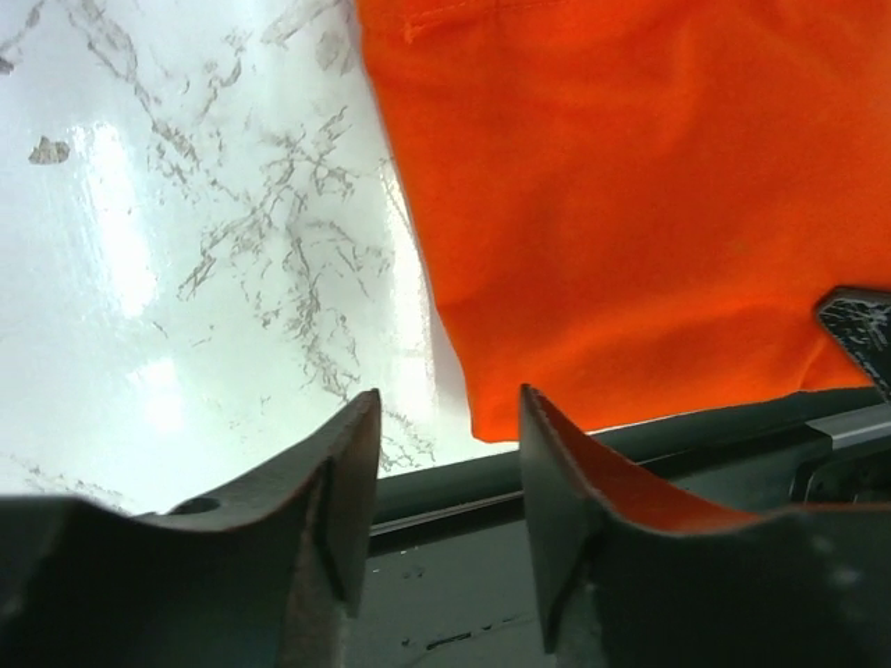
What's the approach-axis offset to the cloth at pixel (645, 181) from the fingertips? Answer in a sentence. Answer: The gripper's remaining advance to be level with the cloth is 82 mm.
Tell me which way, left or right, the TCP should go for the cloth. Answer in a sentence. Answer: Aligning the TCP with the cloth requires a shift to the right.
